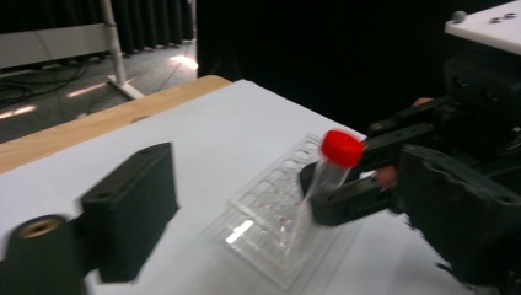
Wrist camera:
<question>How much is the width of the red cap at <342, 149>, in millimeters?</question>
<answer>20 mm</answer>
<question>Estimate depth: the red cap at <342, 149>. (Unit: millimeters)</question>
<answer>132 mm</answer>
